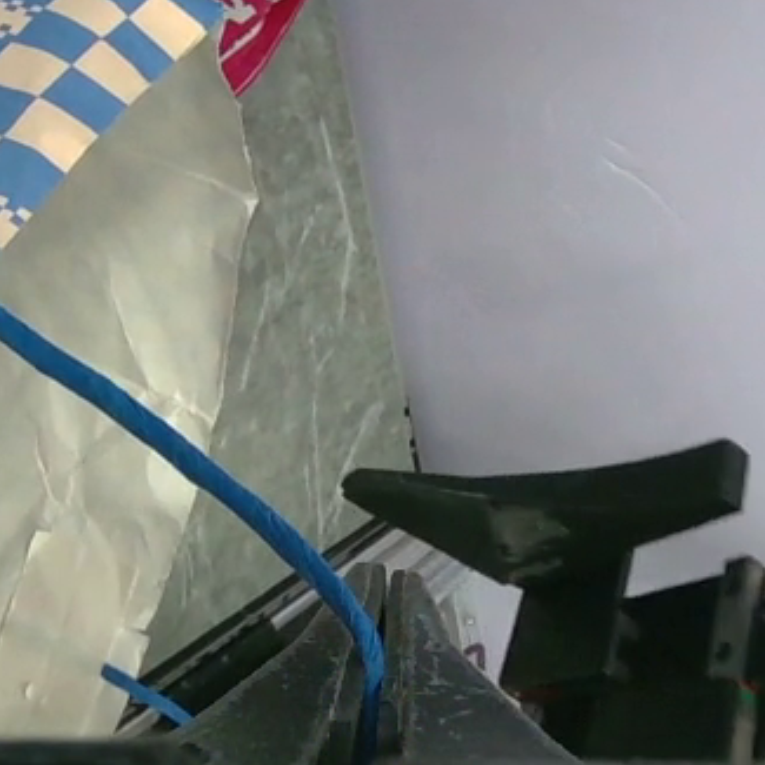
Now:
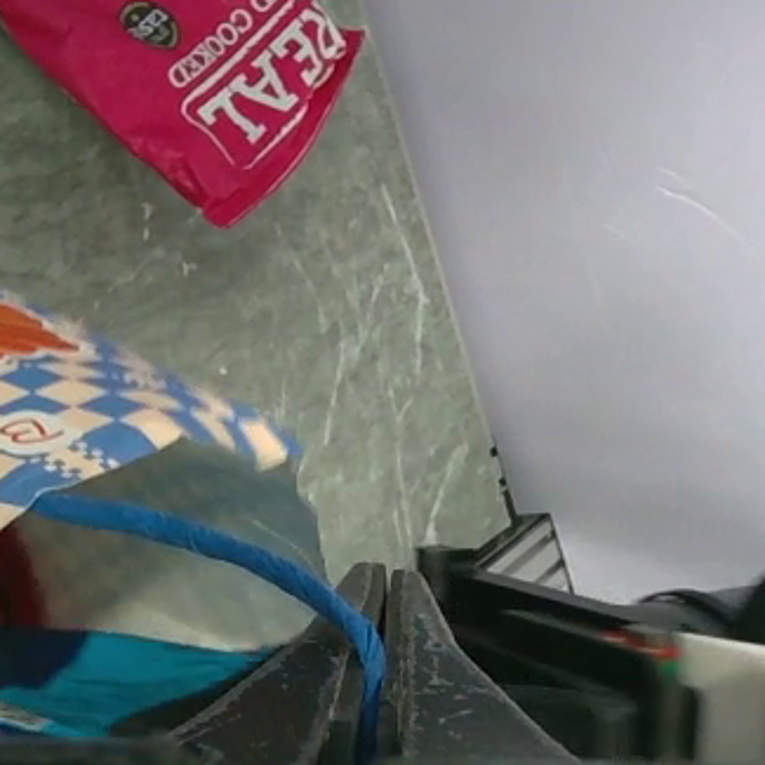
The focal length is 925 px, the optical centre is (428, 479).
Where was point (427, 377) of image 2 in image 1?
[349, 328]
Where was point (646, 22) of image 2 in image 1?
out of view
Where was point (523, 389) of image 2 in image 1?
[442, 350]
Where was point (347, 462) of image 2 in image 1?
[262, 410]
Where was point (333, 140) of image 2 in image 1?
[277, 63]
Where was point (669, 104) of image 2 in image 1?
[626, 76]
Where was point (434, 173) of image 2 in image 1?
[372, 113]
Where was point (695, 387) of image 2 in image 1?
[617, 366]
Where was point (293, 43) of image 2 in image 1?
out of view
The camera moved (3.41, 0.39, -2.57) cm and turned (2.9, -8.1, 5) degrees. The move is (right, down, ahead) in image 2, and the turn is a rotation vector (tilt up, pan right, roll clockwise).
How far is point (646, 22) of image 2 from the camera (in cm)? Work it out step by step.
Match in image 1: out of view, so can't triangulate
Estimated depth ≈ 66.5 cm
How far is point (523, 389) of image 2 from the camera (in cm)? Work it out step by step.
Match in image 1: (442, 350)
Lens distortion: small
Corrected for the turn = (442, 350) rotated by (-2.9, 8.1, -5) degrees = (564, 390)
Shift in x = 564 - 523 = 41 px
Pixels from centre = 564 - 428 = 136 px
Depth = (focal length × move right - pixels from centre × move ahead) / shift = (925 × 3.41 - 136 × (-2.57)) / 41 = (3154.25 - (-349.52)) / 41 = 3503.77 / 41 = 85.5 cm
